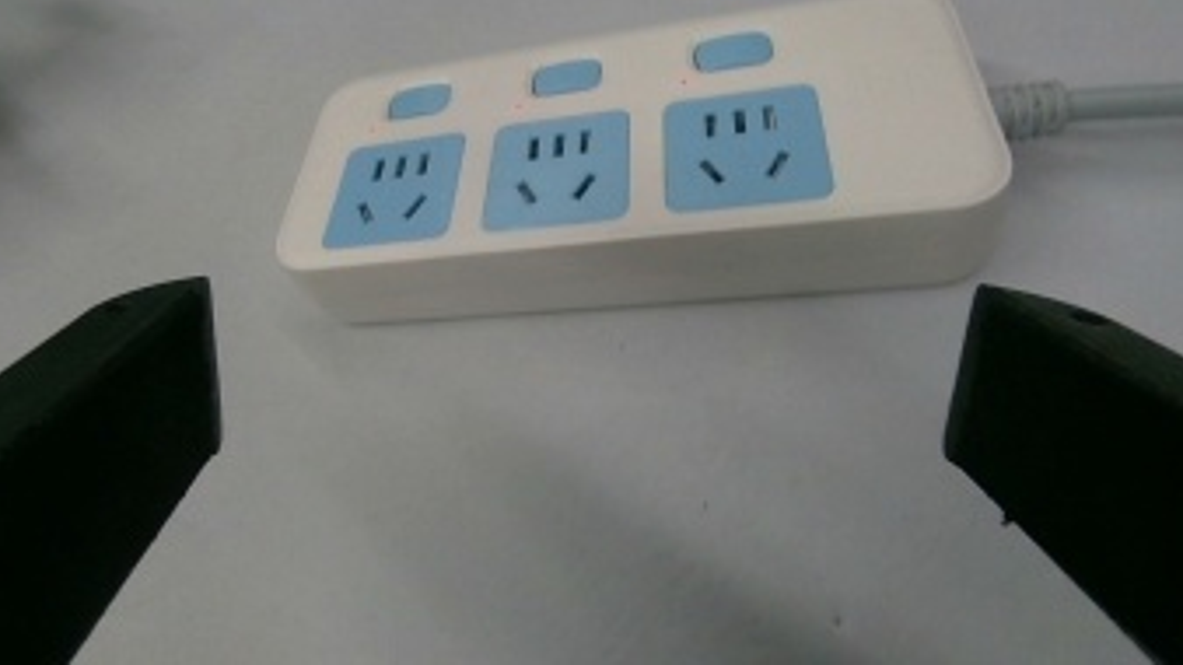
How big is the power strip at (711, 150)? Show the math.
Physical span ≈ 16.5 cm
Endpoints: (297, 184), (998, 128)
Apparent span = √((998 − 297)² + (184 − 128)²) = 703 px
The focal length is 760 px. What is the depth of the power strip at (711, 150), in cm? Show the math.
Distance = focal length × physical span ÷ apparent span = 760 × 16.5 ÷ 703 = 17.8 cm
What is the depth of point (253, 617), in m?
0.17
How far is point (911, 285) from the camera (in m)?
0.17
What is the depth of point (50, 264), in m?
0.27
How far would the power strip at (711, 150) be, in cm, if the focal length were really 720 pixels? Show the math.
Distance = focal length × physical span ÷ apparent span = 720 × 16.5 ÷ 703 = 16.9 cm
